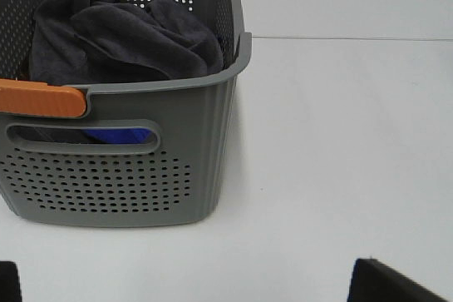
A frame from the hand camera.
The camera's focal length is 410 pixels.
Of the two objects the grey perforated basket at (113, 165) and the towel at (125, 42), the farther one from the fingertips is the towel.
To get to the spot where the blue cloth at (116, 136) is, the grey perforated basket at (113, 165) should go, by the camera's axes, 0 cm right, 3 cm up and 0 cm forward.
